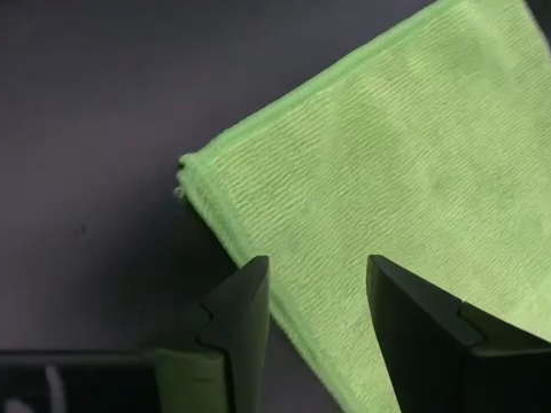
Work out how far pixel x=398, y=135 is from the camera's viewpoint. (Unit: inches) Roughly is fine.
=> 7 in.
Estimate how far from the lens pixel x=179, y=75 is. (Unit: inches) Roughly is fine.
=> 6 in.
need distance pixel x=312, y=208 to pixel x=543, y=139
(Unit: inches) Roughly is fine.
=> 6 in.
What's the camera's distance to pixel x=312, y=208, in inches? Roughly is fine.
=> 6 in.
Give me the range from the camera to pixel x=543, y=139. (Unit: inches) Roughly is fine.
=> 8 in.
Between pixel x=545, y=48 and pixel x=416, y=30, how far is it, in inches? Roughly is fine.
=> 3 in.
How far into the scene is pixel x=521, y=316, counting from the camera, in inches? Roughly is fine.
=> 7 in.
